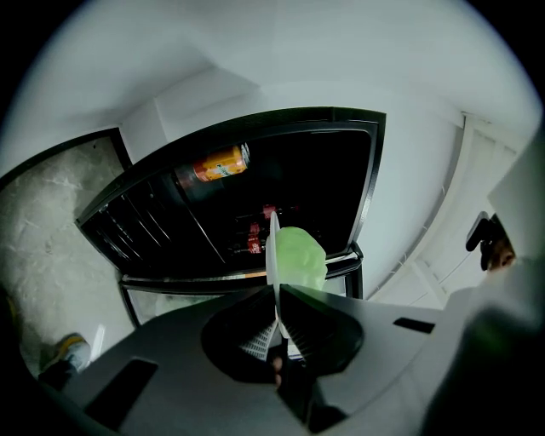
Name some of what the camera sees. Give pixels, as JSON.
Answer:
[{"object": "cabbage", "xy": [300, 260]}, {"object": "plate", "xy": [273, 256]}]

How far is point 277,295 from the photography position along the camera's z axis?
3.83 inches
